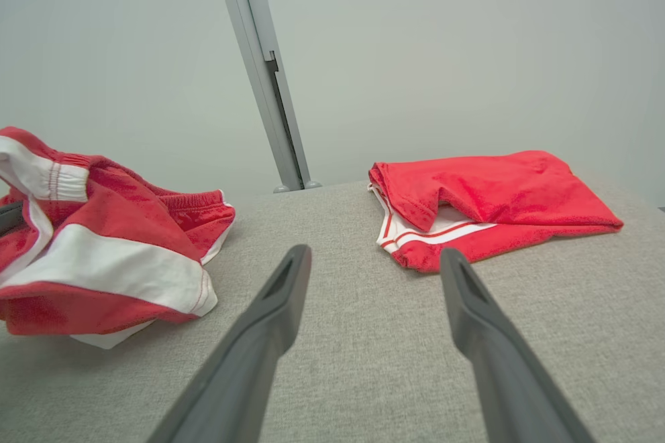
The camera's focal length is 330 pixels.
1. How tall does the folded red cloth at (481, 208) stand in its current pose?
around 47 millimeters
